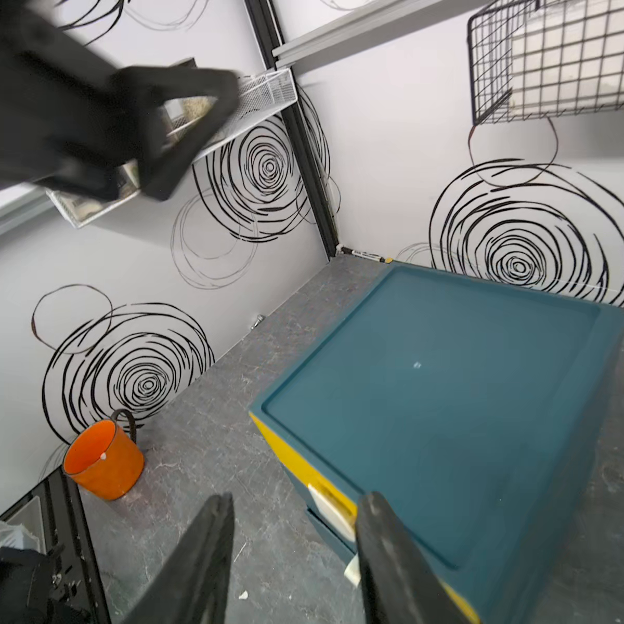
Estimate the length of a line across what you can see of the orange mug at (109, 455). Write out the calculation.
True span ≈ 11.2 cm
Opposite edges: (84, 430), (135, 481)
Span in the image = √((135 - 84)² + (481 - 430)²) = 72 px
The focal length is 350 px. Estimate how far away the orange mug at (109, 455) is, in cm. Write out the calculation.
Depth = focal length × true span / span in the image = 350 × 11.2 / 72 = 54.4 cm
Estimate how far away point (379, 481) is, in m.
0.20
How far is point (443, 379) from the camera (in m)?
0.24
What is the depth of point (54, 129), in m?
0.16
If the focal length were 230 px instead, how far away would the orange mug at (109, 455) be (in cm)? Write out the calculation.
Depth = focal length × true span / span in the image = 230 × 11.2 / 72 = 35.8 cm
